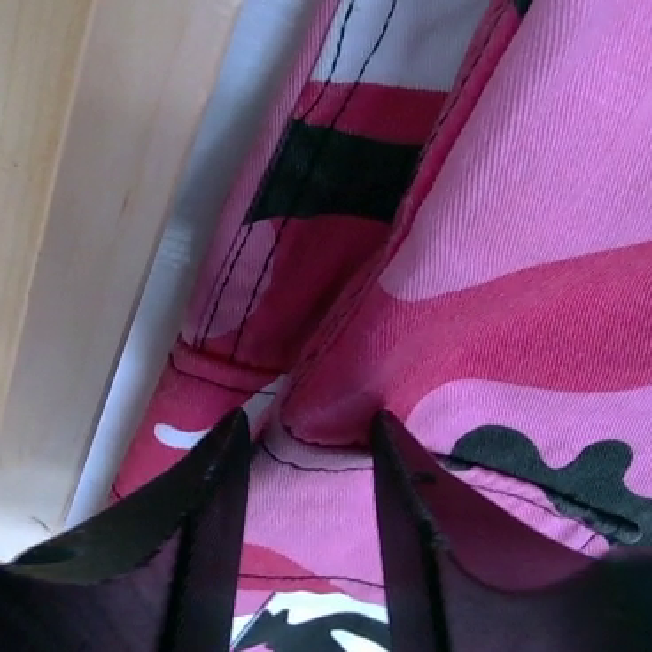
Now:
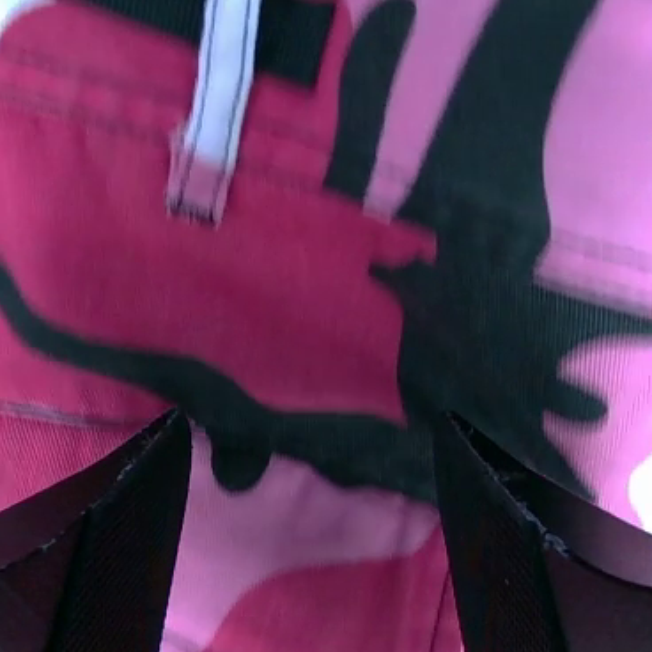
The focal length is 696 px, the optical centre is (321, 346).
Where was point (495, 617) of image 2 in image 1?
on the gripper
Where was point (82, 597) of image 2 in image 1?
on the gripper
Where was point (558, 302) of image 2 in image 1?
out of view
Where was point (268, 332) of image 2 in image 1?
out of view
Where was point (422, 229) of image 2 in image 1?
out of view
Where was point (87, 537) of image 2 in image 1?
on the gripper
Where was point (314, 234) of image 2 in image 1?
out of view
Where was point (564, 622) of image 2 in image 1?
on the gripper
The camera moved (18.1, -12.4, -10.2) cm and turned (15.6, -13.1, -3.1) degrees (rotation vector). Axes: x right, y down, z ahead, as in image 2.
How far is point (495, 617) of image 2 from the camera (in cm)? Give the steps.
In image 1: it moves with the camera, so can't triangulate
Depth ≈ 9.9 cm
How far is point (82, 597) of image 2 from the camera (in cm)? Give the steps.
In image 1: it moves with the camera, so can't triangulate
Depth ≈ 8.3 cm
